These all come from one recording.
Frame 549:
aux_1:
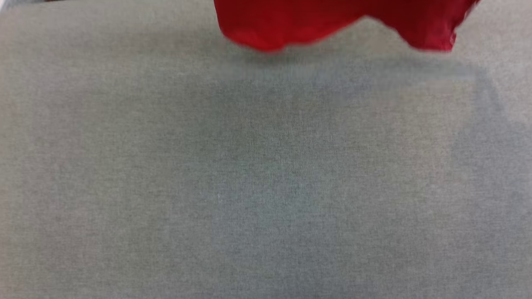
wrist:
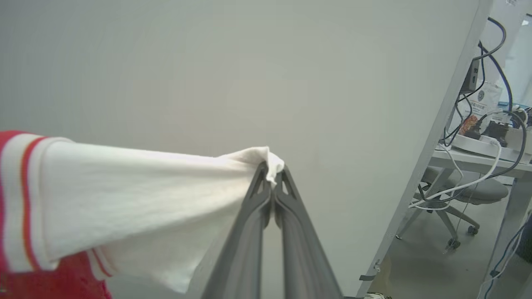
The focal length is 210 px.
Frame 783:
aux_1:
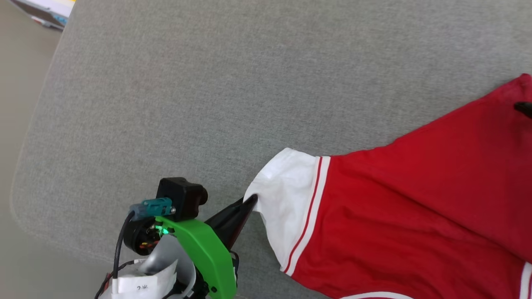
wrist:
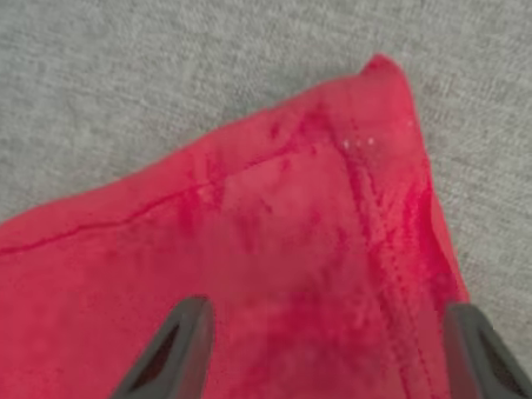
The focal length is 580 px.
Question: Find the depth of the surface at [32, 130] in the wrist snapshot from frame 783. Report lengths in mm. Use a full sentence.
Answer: The surface at [32, 130] in the wrist snapshot from frame 783 sits 128 mm from the camera.

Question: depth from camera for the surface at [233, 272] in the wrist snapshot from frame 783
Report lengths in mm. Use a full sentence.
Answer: By my estimate, the surface at [233, 272] in the wrist snapshot from frame 783 is 121 mm from the camera.

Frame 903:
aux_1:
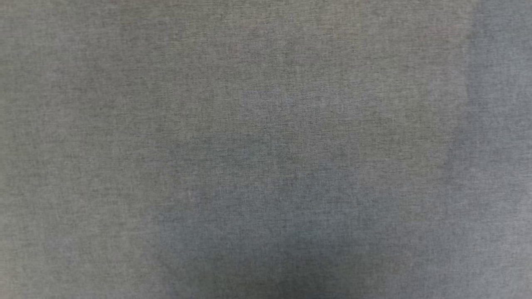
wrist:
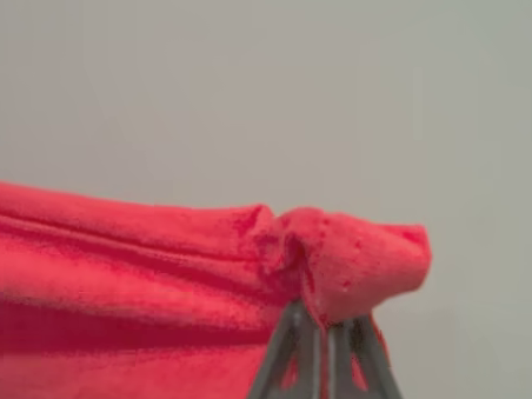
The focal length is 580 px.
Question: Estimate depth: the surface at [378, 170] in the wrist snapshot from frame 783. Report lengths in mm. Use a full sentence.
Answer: The surface at [378, 170] in the wrist snapshot from frame 783 has a depth from the camera of 116 mm.

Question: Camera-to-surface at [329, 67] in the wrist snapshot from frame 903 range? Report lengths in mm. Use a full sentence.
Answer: The camera is separated from the surface at [329, 67] in the wrist snapshot from frame 903 by 242 mm.

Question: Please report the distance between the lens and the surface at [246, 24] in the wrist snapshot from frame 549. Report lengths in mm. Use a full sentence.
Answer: The range from the camera to the surface at [246, 24] in the wrist snapshot from frame 549 is 331 mm.

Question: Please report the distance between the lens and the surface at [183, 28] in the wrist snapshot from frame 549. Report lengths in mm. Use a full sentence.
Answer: The estimated depth of the surface at [183, 28] in the wrist snapshot from frame 549 from the camera is 332 mm.

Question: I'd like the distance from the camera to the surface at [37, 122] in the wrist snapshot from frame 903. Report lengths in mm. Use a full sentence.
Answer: Looking through the camera, the surface at [37, 122] in the wrist snapshot from frame 903 is about 268 mm away.

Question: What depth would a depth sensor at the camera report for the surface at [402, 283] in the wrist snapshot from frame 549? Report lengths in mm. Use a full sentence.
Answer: Measured from the camera, the surface at [402, 283] in the wrist snapshot from frame 549 is 1041 mm away.

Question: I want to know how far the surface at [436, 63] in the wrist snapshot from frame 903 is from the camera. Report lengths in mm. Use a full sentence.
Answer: By my estimate, the surface at [436, 63] in the wrist snapshot from frame 903 is 235 mm from the camera.

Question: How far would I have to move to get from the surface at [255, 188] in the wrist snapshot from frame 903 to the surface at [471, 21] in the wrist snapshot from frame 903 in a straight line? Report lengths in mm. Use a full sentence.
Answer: The straight-line distance between the surface at [255, 188] in the wrist snapshot from frame 903 and the surface at [471, 21] in the wrist snapshot from frame 903 is 112 mm.

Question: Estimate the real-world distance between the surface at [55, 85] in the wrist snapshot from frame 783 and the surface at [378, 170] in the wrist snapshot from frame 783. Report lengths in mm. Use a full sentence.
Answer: The surface at [55, 85] in the wrist snapshot from frame 783 and the surface at [378, 170] in the wrist snapshot from frame 783 sit about 70 mm from each other.

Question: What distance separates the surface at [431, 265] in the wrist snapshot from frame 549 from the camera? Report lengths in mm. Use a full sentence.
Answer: In camera coordinates, the surface at [431, 265] in the wrist snapshot from frame 549 has a depth of 1182 mm.

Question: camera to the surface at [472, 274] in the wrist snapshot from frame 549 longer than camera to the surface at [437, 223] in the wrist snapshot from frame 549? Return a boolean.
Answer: false

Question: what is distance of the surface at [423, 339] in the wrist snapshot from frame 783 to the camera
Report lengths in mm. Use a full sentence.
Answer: From where the picture was taken, the surface at [423, 339] in the wrist snapshot from frame 783 is about 116 mm away.

